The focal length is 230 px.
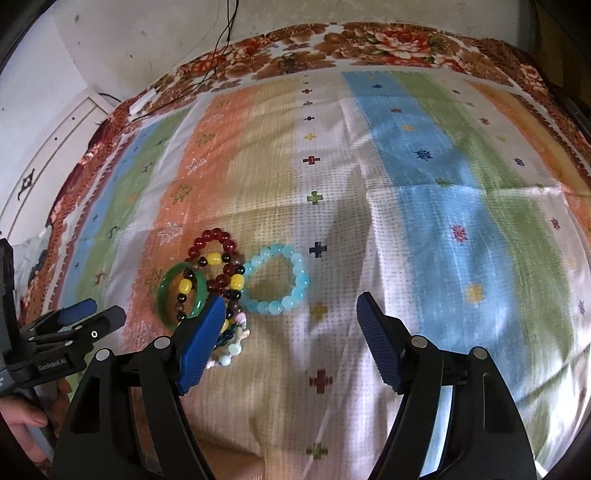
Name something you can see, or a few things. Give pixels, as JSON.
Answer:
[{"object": "white wall", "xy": [147, 29]}, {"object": "red bead bracelet", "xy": [216, 236]}, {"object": "light blue bead bracelet", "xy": [298, 286]}, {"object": "green bangle", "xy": [162, 295]}]

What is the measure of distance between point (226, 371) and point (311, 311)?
0.298 feet

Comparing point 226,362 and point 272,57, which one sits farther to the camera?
point 272,57

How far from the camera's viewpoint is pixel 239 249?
223 millimetres

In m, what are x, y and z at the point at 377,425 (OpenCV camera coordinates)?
(0.059, 0.132, 0.115)

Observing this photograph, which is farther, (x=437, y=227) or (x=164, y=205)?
(x=164, y=205)

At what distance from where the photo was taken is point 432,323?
14.8 cm

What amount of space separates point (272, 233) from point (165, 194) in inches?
8.29

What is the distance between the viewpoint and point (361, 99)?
324mm

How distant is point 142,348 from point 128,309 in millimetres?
57

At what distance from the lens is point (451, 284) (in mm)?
156

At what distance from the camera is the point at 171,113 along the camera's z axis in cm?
50.6

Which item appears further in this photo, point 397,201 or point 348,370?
point 397,201

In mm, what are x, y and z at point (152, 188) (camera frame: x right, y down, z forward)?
(-245, -92, 328)

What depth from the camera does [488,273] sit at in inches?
5.86

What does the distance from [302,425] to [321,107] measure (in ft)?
1.354

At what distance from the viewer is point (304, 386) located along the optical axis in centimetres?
14.7

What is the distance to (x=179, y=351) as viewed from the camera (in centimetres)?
6.4
